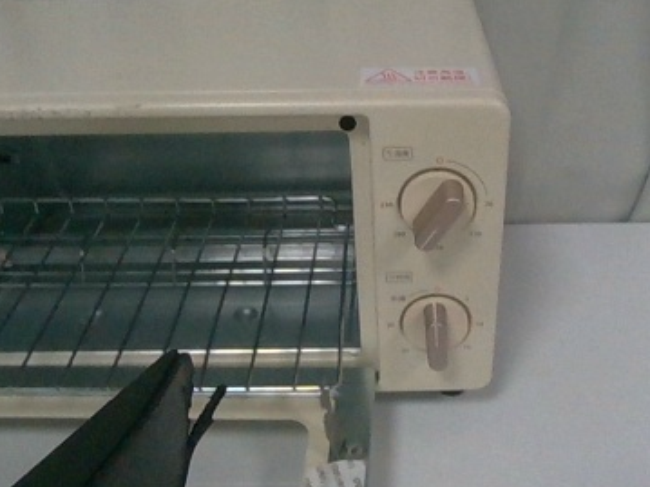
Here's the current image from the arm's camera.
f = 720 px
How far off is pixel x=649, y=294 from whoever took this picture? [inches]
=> 19.1 in, roughly.
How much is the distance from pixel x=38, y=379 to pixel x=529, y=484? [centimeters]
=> It comes to 26.7 cm.
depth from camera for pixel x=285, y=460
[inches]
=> It's about 15.6 in away.
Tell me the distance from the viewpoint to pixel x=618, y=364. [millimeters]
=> 435 mm or so.
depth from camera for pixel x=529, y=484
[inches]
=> It's roughly 14.8 in from the lens.
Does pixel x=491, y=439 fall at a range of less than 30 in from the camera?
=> Yes
